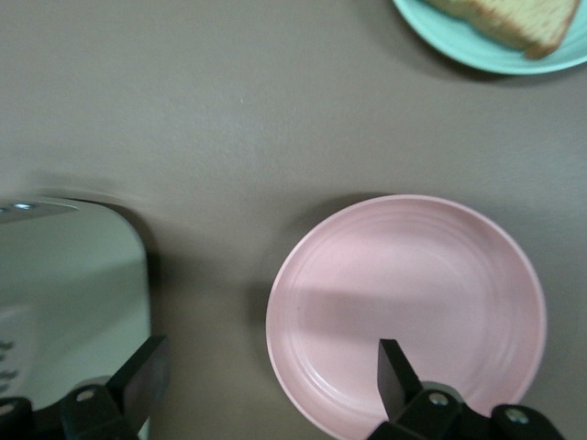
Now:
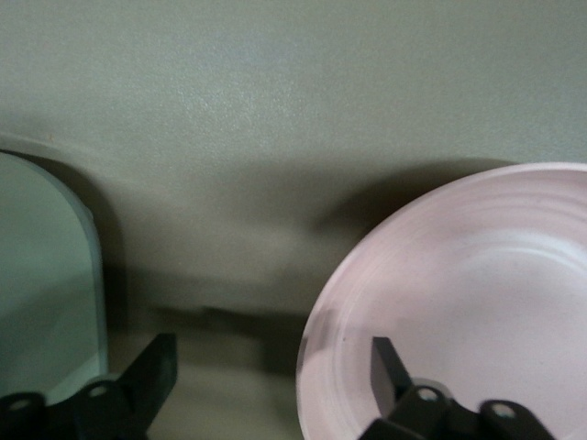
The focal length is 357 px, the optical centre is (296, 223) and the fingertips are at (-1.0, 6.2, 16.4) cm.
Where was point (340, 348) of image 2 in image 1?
[296, 315]
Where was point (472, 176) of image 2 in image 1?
[364, 201]
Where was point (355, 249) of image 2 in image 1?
[295, 249]
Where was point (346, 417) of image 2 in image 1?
[303, 361]
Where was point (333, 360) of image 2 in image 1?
[291, 321]
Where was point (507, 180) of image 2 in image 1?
[385, 204]
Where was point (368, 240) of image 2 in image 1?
[303, 242]
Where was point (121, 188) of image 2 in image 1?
[157, 220]
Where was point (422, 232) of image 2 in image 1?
[338, 237]
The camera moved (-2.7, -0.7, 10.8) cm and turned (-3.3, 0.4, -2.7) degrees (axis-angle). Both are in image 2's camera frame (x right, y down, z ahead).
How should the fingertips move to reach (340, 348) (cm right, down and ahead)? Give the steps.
In image 1: (296, 315)
Lens distortion: small
Corrected for the turn = (296, 315) rotated by (3.3, -0.4, 2.7) degrees = (290, 293)
Parallax in y = 293 - 348 = -55 px
Pixels from centre = 293 - 223 = 70 px
Depth = (focal length × move down - pixels from centre × move ahead) / parallax = (357 × (-0.7) - 70 × 10.8) / (-55) = (-249.9 - 756) / (-55) = -1005.9 / (-55) = 18.3 cm
Right of the camera = (x - centre x) × depth / focal length = (340 - 296) × 18.3 / 357 = 2.3 cm
Down from the camera = (y - centre y) × depth / focal length = (348 - 223) × 18.3 / 357 = 6.4 cm
Offset = (right, down, depth) - fingertips = (2.3, 6.4, 18.3) - (-1.0, 6.2, 16.4) = (3.3, 0.2, 1.9) cm
Between the fingers? no
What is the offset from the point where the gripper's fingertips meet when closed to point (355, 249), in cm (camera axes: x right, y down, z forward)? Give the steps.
In image 1: (295, 249)
Lens distortion: small
Corrected for the turn = (295, 249) rotated by (3.3, -0.4, 2.7) degrees = (292, 228)
Parallax in x = 292 - 355 = -63 px
Pixels from centre = 292 - 296 = -4 px
Depth = (focal length × move right - pixels from centre × move ahead) / parallax = (357 × (-2.7) - (-4) × 10.8) / (-63) = (-963.9 - (-43.2)) / (-63) = -920.7 / (-63) = 14.6 cm
Right of the camera = (x - centre x) × depth / focal length = (355 - 296) × 14.6 / 357 = 2.4 cm
Down from the camera = (y - centre y) × depth / focal length = (249 - 223) × 14.6 / 357 = 1.1 cm
Offset = (right, down, depth) - fingertips = (2.4, 1.1, 14.6) - (-1.0, 6.2, 16.4) = (3.4, -5.1, -1.8) cm
Between the fingers? no
